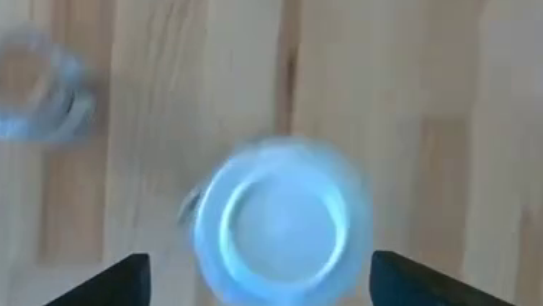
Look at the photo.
> alignment move for the white round lid?
0.7 cm right, then 1.1 cm up.
> In gripper-forward terms, how far away is the white round lid from the tips?
Around 1.2 cm.
